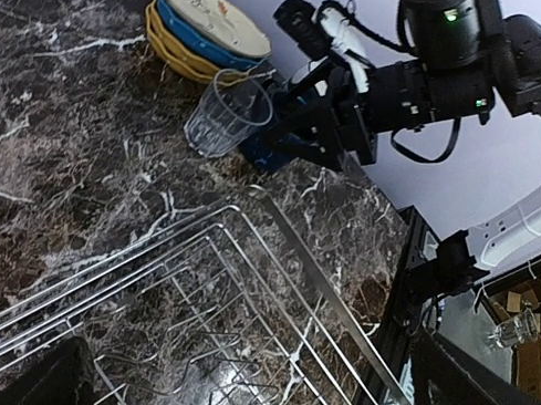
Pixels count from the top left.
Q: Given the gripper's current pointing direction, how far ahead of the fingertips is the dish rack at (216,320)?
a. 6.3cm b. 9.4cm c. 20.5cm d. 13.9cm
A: c
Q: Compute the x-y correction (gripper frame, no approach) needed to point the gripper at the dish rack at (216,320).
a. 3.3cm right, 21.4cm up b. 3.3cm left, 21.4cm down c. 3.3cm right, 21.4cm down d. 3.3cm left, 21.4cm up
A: b
